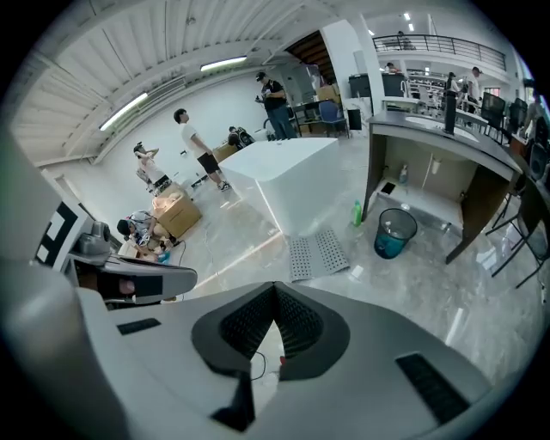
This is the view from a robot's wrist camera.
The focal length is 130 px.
[request] When you look at this picture and think about how far things are from the camera, which would you say is nearer, the mat at (315, 253) or pixel (351, 206)?
[reply] the mat at (315, 253)
[request] distance camera pixel (181, 131)
(in m)
[reply] 1.59 m
[request] In this image, which is closer: pixel (365, 130) or pixel (318, 147)?
[reply] pixel (318, 147)
[request] If you measured from the camera, would pixel (265, 241) or pixel (165, 247) be closer?
[reply] pixel (265, 241)
[request] Work out how far pixel (363, 117) is from the camera's viewpoint. (in m)
[reply] 1.76 m
[request] Distance, pixel (165, 247) to the mat at (315, 253) (m)?
[reply] 2.39 m
[request] Estimate the true distance between pixel (351, 206) and pixel (365, 130). (in m)
[reply] 2.07 m
